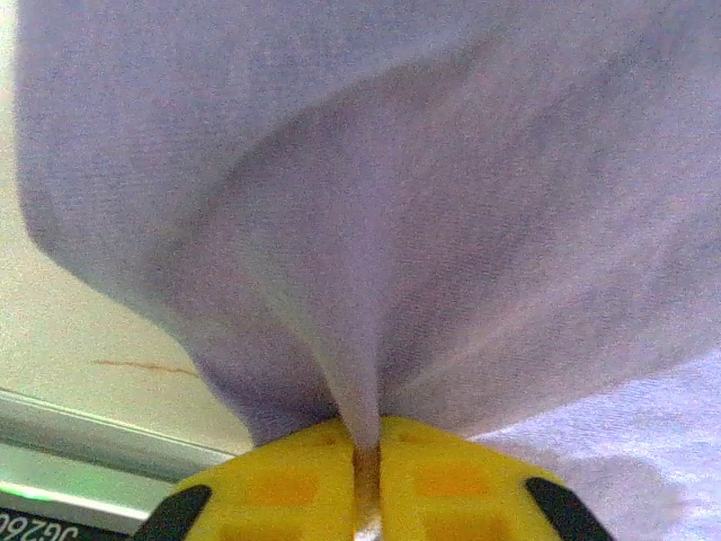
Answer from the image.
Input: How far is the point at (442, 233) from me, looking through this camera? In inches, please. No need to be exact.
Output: About 3 inches from the camera.
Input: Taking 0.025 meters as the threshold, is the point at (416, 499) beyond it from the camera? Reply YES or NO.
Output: YES
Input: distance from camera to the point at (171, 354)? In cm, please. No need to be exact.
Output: Close to 8 centimeters.
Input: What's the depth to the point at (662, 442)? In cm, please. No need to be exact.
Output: The camera is 9 centimeters from the point at (662, 442).
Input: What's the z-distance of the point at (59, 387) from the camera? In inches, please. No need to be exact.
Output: Roughly 3 inches.
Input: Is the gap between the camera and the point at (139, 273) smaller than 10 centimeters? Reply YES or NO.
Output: YES
